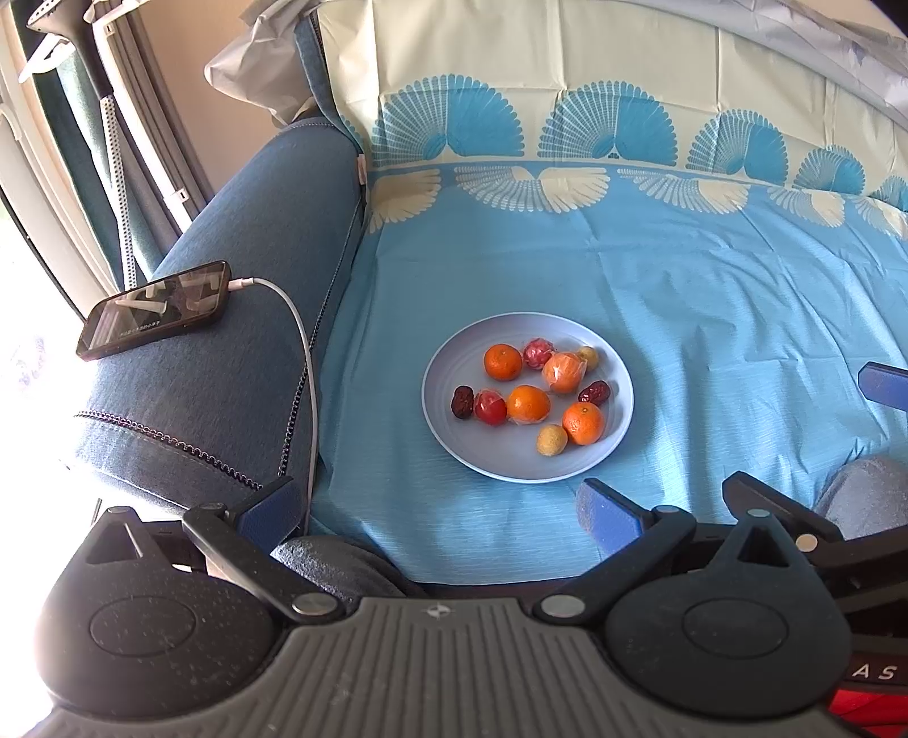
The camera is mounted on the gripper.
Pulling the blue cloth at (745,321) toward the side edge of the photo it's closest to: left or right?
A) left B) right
B
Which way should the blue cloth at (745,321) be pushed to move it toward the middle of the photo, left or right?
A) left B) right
A
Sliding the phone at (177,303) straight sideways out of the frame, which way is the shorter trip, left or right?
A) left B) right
A
